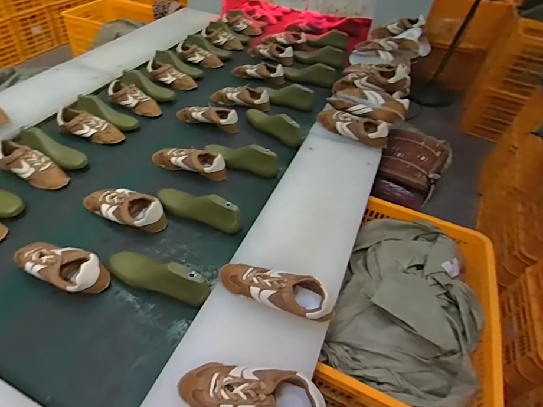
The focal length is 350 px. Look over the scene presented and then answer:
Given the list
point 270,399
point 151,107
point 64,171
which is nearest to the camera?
point 270,399

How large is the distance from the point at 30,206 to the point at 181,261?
1.478ft

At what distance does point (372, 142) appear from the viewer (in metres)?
1.161

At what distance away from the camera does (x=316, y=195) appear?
940mm

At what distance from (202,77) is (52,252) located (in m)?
1.057

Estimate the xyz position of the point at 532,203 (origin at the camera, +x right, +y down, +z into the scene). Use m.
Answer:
(1.205, 0.001, 1.758)

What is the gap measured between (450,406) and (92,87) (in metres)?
1.542

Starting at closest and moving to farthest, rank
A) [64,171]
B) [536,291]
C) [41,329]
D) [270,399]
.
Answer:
[270,399], [41,329], [64,171], [536,291]

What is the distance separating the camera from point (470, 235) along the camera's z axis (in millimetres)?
1117

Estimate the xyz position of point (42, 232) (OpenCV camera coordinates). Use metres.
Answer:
(-0.578, 0.074, 0.823)

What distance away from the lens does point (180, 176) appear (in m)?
1.053

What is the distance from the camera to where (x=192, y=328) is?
65.4 cm

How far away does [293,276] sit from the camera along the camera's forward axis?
0.700 meters

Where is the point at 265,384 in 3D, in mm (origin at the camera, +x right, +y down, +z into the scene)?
(-10, 285, 550)

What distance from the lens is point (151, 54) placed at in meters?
1.451

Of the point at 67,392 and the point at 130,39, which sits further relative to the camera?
the point at 130,39

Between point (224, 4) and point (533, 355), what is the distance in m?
2.115

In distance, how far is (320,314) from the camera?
0.665 m

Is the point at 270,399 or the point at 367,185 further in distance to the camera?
the point at 367,185

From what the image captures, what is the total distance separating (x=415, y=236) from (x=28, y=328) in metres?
1.086

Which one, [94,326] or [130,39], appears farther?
[130,39]

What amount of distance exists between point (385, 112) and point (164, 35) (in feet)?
3.718

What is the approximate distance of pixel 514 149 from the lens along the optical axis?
7.665 feet
